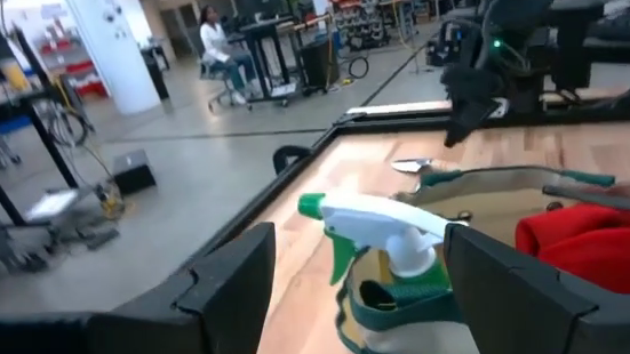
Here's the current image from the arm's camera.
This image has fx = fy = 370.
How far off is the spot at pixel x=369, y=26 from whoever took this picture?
around 535.5 cm
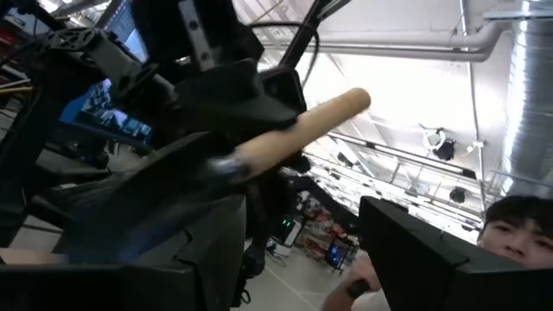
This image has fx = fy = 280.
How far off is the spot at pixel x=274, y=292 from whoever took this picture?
around 334.9 cm
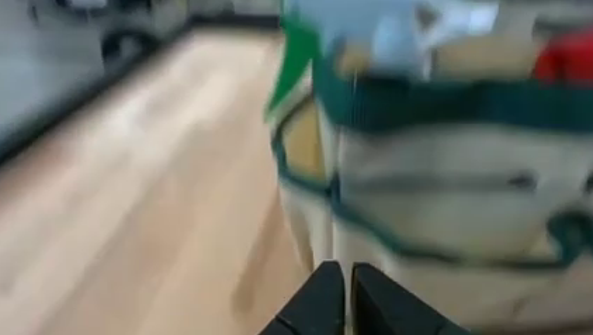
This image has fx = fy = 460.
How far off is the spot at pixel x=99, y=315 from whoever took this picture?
around 24.4 cm
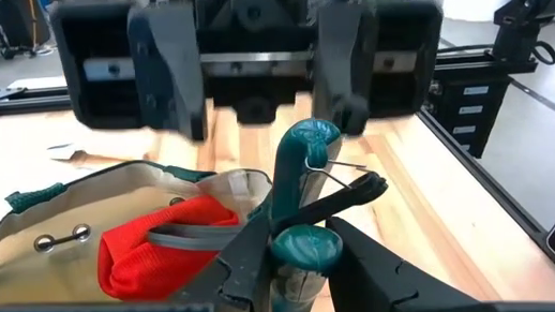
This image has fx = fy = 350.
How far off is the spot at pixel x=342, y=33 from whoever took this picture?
around 15.4 cm
